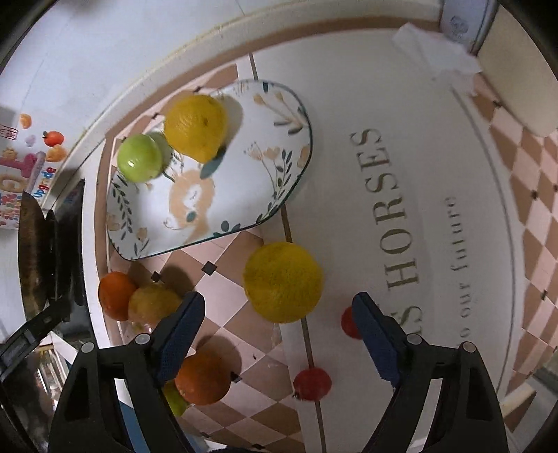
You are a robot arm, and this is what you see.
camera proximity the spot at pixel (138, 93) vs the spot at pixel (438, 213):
the spot at pixel (438, 213)
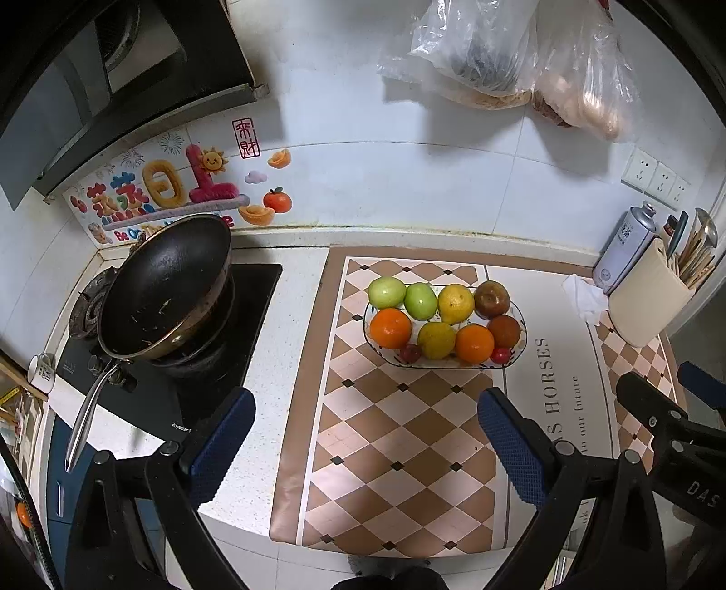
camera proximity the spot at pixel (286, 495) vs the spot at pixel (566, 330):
the spot at pixel (286, 495)
